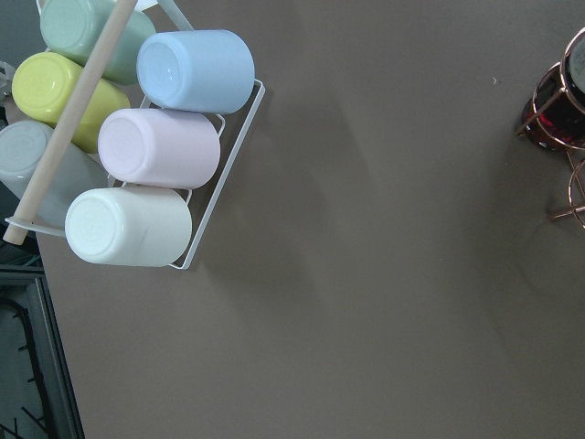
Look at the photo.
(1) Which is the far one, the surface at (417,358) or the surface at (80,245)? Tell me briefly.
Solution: It's the surface at (417,358).
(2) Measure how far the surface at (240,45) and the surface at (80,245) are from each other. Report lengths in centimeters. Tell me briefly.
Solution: They're about 21.7 centimeters apart.
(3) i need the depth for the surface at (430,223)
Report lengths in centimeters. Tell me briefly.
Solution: The surface at (430,223) sits about 43.2 centimeters away.
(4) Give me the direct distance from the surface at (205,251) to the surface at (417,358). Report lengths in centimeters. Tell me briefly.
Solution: About 24.8 centimeters, straight-line.
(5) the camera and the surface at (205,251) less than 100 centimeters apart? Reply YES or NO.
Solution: YES
